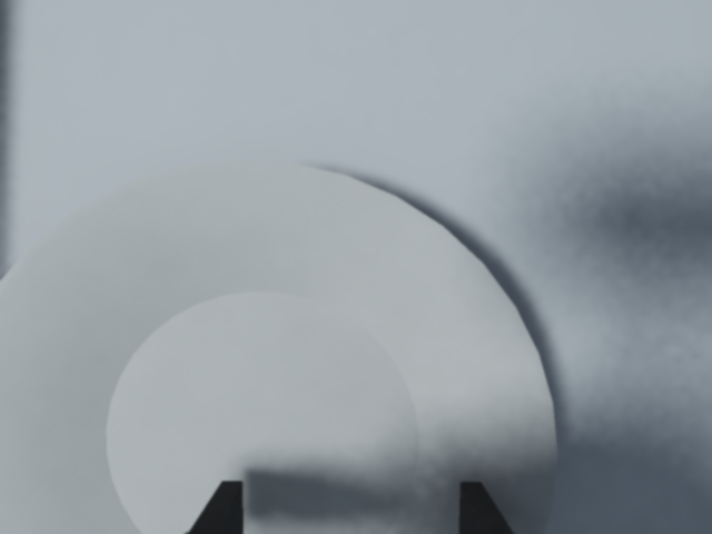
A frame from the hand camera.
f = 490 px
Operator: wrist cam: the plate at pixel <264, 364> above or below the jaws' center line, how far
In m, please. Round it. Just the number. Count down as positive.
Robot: -0.04
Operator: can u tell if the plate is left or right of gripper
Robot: left
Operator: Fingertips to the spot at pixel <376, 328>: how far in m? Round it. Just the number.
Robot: 0.05
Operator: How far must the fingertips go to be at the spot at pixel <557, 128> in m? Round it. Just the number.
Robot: 0.13
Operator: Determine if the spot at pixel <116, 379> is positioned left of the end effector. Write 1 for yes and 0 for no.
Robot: 1
